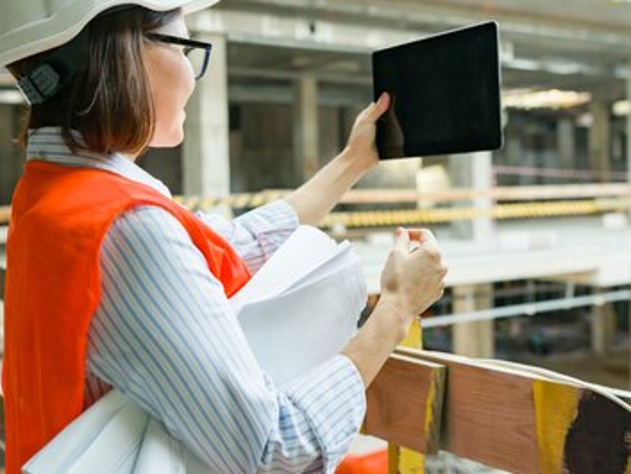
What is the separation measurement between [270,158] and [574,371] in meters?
9.30

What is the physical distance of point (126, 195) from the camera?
110 centimetres

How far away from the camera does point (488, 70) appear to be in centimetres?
133

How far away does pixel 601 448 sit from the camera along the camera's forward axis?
1138 millimetres

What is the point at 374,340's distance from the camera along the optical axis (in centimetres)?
119

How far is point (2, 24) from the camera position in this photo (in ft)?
4.16

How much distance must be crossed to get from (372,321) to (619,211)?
16.9m

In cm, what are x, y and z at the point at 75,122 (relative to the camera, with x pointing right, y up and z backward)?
(-36, 17, -121)

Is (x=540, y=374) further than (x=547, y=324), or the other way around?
(x=547, y=324)

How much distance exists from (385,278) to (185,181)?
9.20 metres

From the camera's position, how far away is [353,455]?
8.87 meters

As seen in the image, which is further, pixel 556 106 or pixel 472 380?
pixel 556 106

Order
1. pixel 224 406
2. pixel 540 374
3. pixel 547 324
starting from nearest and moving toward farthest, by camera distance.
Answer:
pixel 224 406 < pixel 540 374 < pixel 547 324

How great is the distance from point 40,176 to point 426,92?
2.27 ft

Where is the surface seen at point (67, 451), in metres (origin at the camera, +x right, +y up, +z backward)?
(-0.33, -0.29, -1.09)

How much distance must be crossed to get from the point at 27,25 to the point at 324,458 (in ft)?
2.52

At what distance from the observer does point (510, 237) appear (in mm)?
11361

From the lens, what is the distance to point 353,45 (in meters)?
10.9

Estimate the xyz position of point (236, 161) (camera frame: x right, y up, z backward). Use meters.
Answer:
(-2.02, 1.94, -20.91)

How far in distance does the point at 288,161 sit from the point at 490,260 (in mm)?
12106

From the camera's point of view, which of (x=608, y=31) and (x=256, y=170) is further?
(x=256, y=170)

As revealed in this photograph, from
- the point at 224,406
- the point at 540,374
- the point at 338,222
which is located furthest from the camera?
the point at 338,222

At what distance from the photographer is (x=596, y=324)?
748 inches
